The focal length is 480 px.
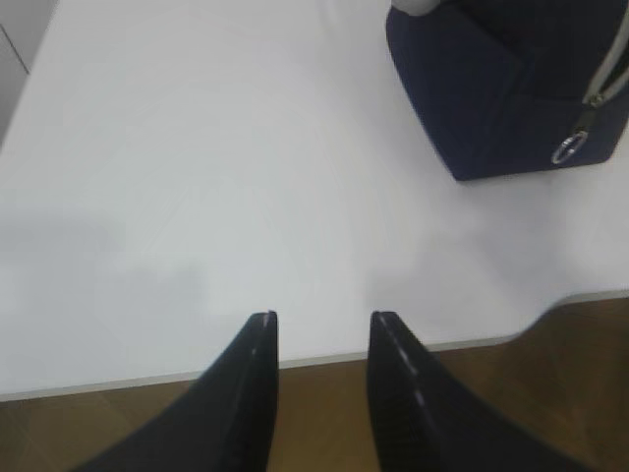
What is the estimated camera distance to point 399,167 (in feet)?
1.400

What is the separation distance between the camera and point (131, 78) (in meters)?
0.501

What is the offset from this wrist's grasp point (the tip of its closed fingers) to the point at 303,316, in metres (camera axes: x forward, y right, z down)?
(0.228, -0.010, 0.037)

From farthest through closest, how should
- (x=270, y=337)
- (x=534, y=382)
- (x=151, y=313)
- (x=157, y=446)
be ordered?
(x=534, y=382), (x=151, y=313), (x=270, y=337), (x=157, y=446)

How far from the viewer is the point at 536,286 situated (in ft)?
1.182

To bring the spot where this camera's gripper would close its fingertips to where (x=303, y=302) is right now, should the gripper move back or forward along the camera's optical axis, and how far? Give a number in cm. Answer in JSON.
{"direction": "forward", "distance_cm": 23.4}

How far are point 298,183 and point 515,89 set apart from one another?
0.185 meters

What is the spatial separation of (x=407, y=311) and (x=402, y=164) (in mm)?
139

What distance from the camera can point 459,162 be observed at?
15.53 inches

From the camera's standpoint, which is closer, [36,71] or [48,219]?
[48,219]

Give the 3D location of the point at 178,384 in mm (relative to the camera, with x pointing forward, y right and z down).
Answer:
(343, -96, 116)

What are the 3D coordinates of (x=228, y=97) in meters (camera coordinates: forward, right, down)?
(0.483, -0.086, -0.122)

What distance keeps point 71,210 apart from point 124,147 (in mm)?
76

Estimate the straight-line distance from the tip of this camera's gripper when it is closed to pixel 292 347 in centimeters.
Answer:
22.3

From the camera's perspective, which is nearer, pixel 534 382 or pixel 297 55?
pixel 297 55

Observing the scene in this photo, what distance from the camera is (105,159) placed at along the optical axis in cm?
43.6

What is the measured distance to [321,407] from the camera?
2.793 feet

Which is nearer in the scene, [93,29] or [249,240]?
[249,240]

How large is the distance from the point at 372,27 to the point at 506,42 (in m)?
0.267

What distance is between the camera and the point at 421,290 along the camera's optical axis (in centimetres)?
35.9

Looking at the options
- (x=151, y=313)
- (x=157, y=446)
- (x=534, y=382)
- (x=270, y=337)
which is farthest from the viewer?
(x=534, y=382)

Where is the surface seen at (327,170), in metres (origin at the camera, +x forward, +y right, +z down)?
(0.426, 0.012, -0.044)

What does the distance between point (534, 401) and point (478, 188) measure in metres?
0.629

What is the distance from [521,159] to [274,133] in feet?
0.706

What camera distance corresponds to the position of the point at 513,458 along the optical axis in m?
0.063

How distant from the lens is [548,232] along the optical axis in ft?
1.267

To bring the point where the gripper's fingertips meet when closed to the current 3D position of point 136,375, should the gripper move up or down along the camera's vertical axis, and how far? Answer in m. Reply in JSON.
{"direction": "down", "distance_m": 0.072}
